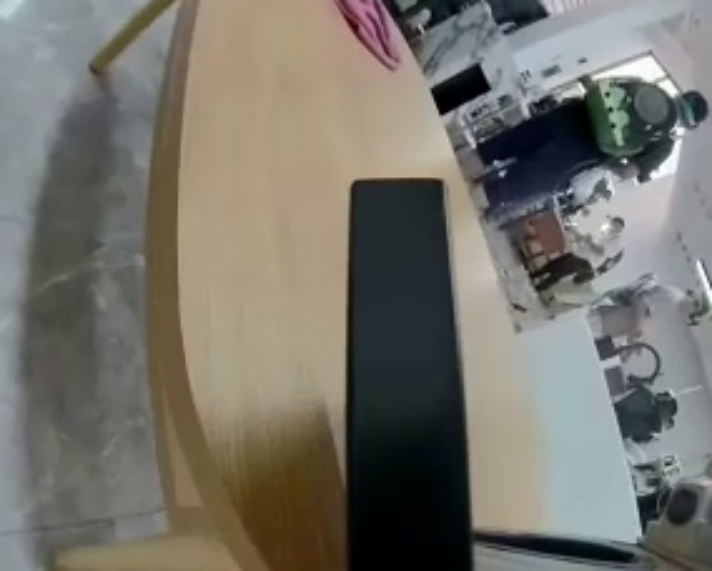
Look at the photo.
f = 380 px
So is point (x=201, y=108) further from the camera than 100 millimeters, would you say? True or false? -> true
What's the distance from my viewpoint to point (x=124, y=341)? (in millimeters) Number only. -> 530
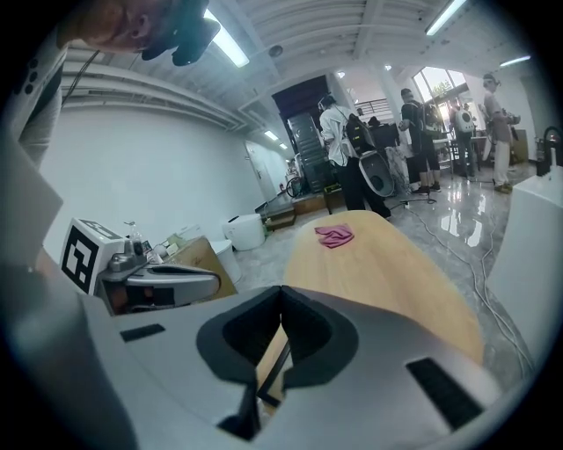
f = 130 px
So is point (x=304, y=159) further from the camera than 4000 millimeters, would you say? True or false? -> false
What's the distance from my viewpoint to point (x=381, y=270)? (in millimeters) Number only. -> 326
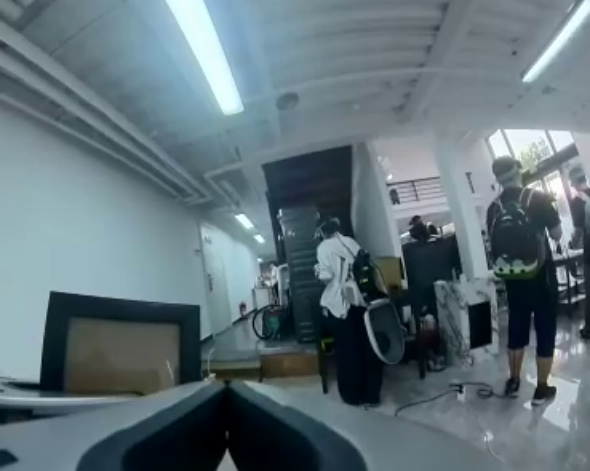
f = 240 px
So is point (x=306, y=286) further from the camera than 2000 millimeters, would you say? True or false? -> true
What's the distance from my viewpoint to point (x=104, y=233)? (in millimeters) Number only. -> 1655
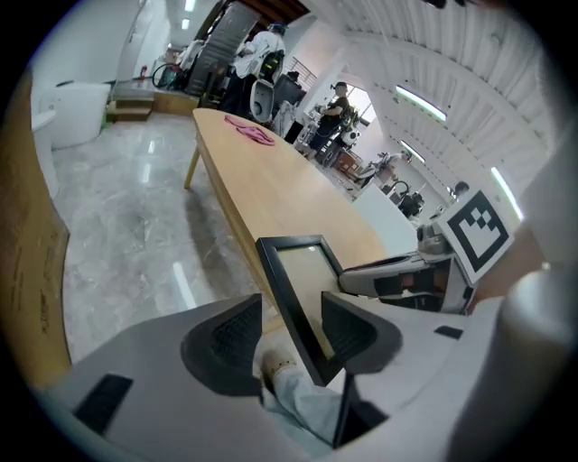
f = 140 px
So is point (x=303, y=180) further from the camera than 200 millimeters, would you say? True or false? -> true
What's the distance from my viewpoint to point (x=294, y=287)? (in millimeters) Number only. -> 130
